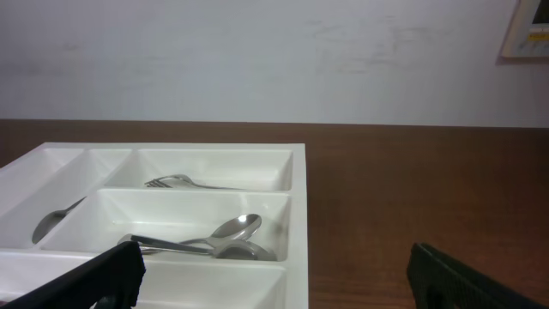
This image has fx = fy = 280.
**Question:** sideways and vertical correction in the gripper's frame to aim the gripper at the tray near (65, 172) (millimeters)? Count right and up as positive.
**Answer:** -298, -117

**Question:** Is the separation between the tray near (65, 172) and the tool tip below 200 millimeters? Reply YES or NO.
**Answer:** NO.

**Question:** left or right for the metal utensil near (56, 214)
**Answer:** left

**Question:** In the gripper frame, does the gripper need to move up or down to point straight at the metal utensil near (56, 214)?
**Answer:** down

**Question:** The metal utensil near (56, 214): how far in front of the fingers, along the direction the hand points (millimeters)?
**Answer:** 217

